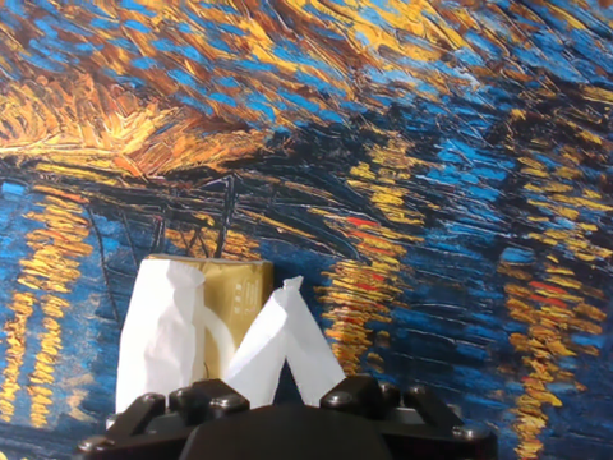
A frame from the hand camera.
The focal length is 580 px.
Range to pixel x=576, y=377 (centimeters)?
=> Somewhere near 42.3 cm.
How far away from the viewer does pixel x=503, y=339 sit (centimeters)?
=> Close to 42.9 cm.
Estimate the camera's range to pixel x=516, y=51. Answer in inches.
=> Its depth is about 17.4 in.
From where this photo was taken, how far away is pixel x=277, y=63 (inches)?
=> It's about 18.0 in away.
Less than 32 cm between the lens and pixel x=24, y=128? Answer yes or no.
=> no
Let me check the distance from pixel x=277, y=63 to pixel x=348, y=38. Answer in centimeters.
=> They're about 5.8 cm apart.
